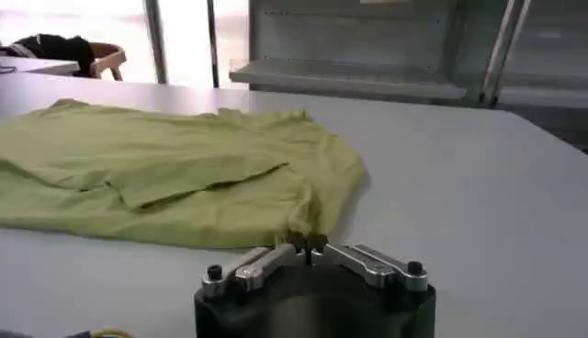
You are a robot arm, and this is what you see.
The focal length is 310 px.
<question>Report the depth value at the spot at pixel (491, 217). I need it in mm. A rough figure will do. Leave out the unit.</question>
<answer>281</answer>
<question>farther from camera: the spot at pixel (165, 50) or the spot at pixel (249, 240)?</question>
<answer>spot at pixel (165, 50)</answer>
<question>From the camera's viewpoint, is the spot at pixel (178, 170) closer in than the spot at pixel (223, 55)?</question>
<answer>Yes.</answer>
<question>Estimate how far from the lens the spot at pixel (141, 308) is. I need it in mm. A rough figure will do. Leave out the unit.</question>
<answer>182</answer>
